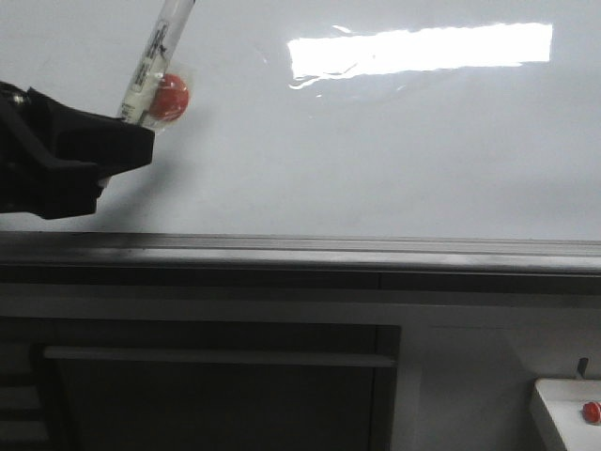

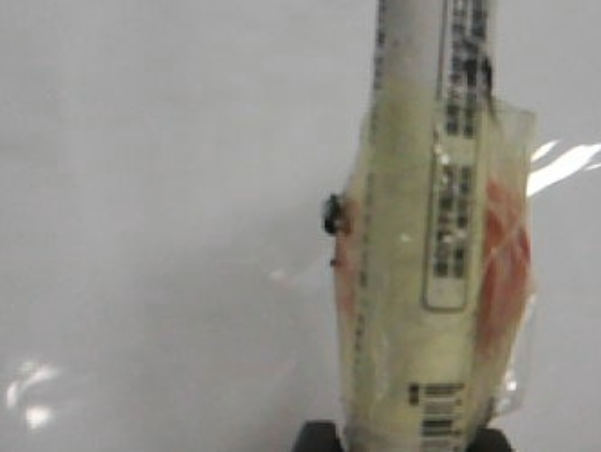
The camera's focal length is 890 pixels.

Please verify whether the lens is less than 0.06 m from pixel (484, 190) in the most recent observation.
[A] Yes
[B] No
B
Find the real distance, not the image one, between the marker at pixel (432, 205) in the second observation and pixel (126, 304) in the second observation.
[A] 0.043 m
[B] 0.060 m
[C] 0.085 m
C
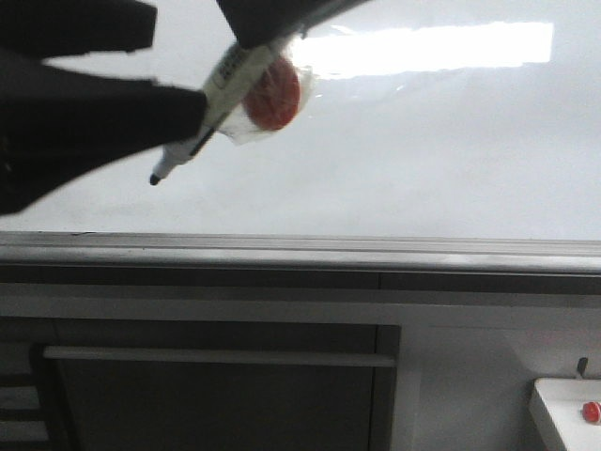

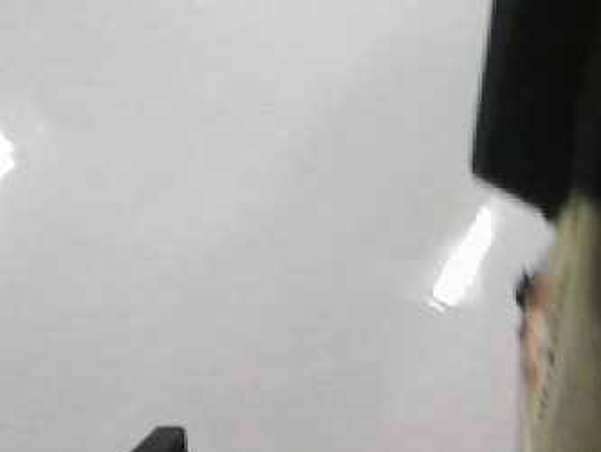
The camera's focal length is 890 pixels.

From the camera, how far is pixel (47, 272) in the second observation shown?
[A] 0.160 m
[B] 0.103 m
A
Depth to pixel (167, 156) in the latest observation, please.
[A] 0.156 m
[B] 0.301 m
B
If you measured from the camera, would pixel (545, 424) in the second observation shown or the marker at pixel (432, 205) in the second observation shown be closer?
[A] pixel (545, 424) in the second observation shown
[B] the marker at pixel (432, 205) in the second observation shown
B
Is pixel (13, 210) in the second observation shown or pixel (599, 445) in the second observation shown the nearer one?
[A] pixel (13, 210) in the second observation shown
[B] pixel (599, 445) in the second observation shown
A
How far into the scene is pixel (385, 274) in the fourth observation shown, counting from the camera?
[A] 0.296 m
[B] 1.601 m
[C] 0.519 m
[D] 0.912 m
A
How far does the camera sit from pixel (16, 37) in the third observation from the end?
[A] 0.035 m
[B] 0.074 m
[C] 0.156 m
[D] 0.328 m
C
